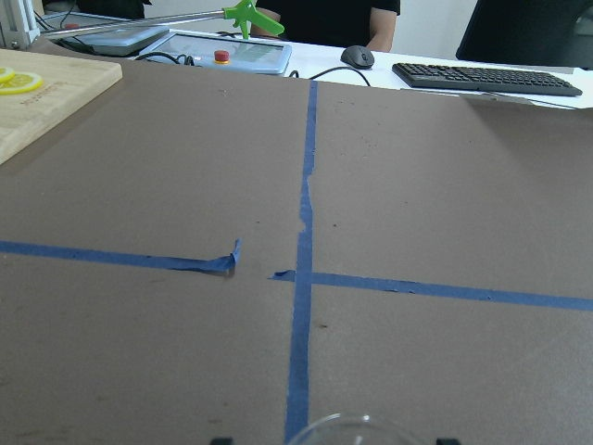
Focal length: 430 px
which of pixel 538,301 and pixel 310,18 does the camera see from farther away Pixel 310,18
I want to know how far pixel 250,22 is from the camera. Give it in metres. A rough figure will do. About 1.11 meters
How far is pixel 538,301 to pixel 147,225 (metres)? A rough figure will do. About 0.25 meters
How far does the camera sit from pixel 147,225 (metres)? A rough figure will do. About 0.29 meters
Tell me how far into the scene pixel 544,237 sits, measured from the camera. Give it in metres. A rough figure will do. About 0.32 meters
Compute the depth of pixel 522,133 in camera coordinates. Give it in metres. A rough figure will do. About 0.50 meters
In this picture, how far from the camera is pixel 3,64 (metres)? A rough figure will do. About 0.47 meters
